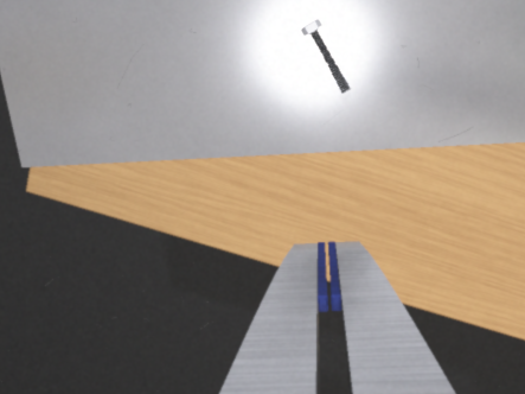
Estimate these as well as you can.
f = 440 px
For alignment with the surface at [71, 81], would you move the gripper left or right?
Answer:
Left
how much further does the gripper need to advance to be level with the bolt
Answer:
About 16.8 centimeters
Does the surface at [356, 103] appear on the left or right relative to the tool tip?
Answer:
Right
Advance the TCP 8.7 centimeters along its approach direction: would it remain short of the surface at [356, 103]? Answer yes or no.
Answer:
Yes
